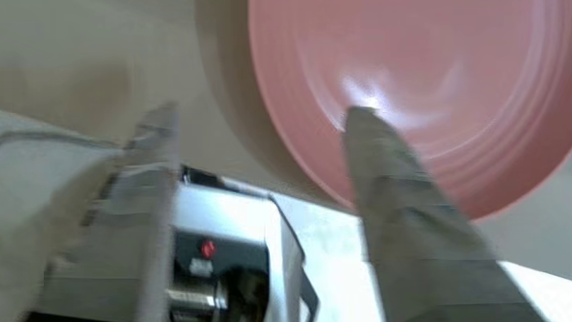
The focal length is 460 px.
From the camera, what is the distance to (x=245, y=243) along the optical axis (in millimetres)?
930

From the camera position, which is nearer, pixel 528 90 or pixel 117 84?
pixel 117 84

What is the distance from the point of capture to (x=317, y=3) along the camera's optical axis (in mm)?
224

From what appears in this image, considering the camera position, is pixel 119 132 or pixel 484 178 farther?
pixel 484 178

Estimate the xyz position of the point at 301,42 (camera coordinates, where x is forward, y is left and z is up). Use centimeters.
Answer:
(22.3, -0.7, 5.7)

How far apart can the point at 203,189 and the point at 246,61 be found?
697 mm

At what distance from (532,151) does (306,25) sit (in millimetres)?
136

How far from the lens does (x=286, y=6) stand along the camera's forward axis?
214 millimetres

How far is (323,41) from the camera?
0.749ft

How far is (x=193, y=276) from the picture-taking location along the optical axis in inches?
36.54

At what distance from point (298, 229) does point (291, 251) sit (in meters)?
0.26

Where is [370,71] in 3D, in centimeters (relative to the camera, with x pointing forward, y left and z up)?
(24.0, -4.2, 4.6)

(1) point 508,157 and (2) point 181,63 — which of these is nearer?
(2) point 181,63

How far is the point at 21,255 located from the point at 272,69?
102.6 centimetres

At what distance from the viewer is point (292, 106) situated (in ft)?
0.71

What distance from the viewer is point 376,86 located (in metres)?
0.24

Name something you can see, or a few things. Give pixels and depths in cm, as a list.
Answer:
- plate (429, 28): 24.9 cm

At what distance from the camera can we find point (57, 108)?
18.5cm
